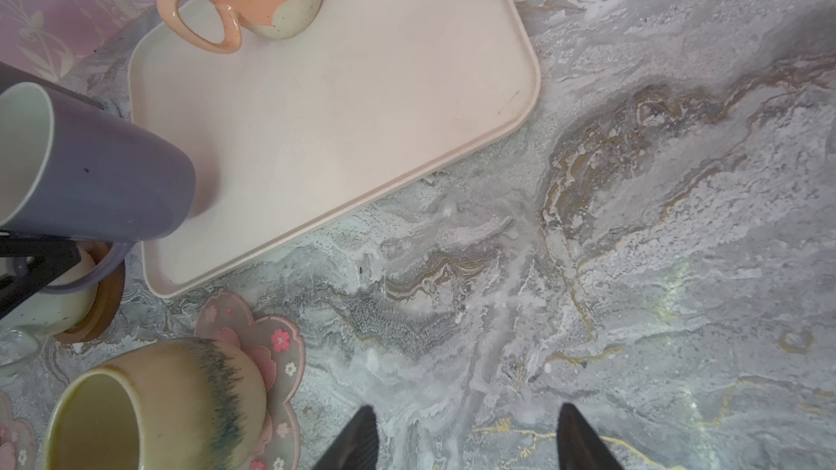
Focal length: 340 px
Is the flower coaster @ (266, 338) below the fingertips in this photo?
No

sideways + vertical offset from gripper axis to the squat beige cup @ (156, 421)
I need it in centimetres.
Left: 16 centimetres / down: 8 centimetres

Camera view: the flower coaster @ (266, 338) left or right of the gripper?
Left

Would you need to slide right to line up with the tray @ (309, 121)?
No

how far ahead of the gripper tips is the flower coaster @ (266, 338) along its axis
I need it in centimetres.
About 15 centimetres

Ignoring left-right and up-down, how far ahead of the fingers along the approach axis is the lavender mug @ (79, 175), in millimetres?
About 138 millimetres

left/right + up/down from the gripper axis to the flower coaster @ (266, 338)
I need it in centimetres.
Left: 16 centimetres / down: 11 centimetres

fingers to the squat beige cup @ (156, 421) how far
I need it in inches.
About 8 inches

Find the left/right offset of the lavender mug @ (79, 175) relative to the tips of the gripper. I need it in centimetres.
Left: 23 centimetres

